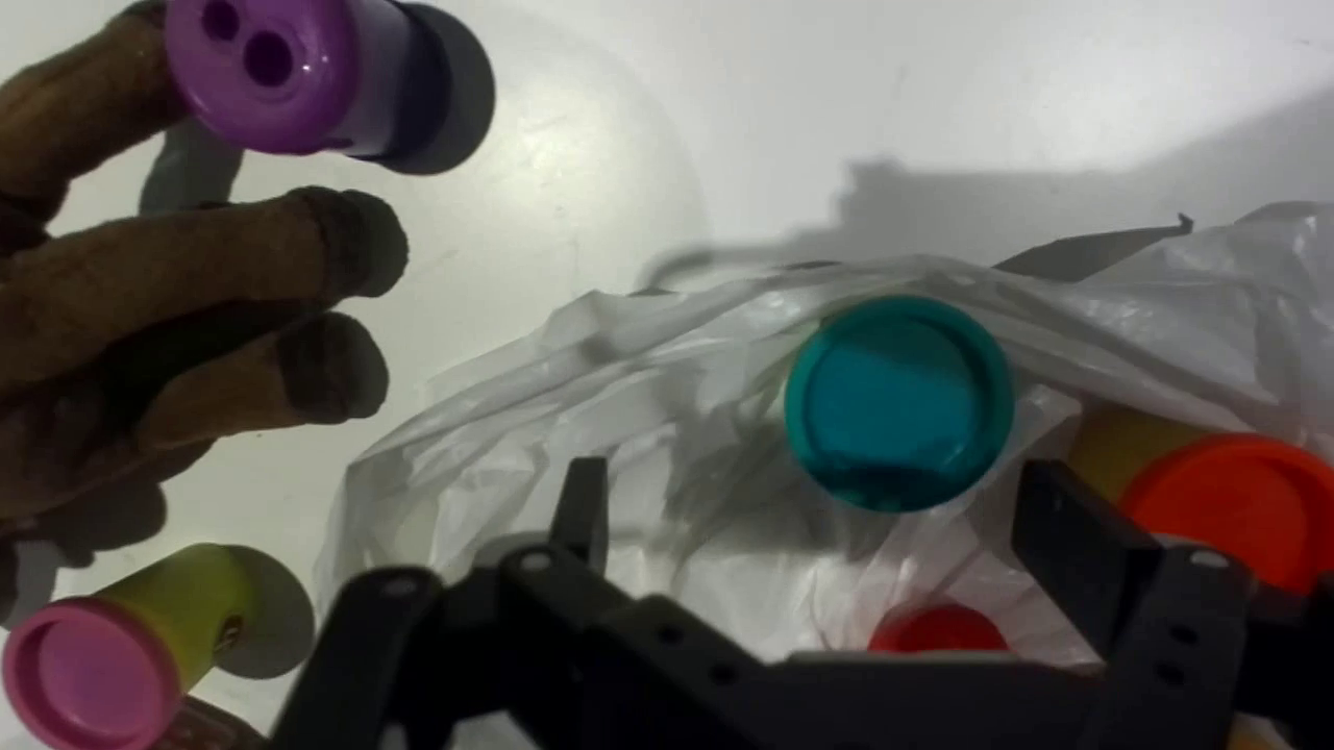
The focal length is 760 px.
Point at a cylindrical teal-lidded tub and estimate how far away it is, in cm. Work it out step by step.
Pixel: (898, 402)
Edges: (784, 403), (1014, 403)
Apparent size = 1014 - 784 = 230 px
Actual size ≈ 5.1 cm
Distance = focal length * actual size / apparent size = 760 * 5.1 / 230 = 16.9 cm
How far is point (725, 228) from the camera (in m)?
0.224
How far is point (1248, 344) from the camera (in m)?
0.176
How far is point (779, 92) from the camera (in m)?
0.213
